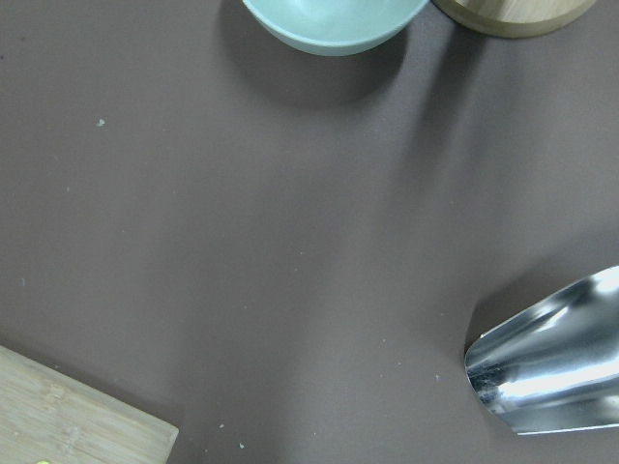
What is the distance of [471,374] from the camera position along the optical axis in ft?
1.00

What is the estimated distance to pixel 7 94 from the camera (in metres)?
0.33

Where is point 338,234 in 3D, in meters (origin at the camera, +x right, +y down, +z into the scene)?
(0.019, 0.003, 0.315)

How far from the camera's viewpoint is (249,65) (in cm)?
32.1

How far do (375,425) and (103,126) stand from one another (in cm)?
28.7

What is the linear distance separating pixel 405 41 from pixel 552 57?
0.342ft

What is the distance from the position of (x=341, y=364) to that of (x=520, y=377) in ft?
0.39

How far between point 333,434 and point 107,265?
0.20m

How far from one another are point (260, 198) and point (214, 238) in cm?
4.3

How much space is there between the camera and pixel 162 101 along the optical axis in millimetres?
322

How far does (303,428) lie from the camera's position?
1.021ft

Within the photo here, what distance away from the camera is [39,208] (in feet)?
1.06

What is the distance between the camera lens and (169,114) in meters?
0.32

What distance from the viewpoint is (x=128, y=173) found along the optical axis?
1.054 feet

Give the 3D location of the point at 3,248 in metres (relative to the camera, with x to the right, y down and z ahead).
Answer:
(-0.222, 0.013, 0.322)

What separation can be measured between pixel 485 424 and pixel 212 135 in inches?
10.93

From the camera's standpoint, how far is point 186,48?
0.32m

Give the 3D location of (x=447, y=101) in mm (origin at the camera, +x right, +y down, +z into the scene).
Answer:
(97, -92, 316)

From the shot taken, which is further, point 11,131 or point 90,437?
point 11,131
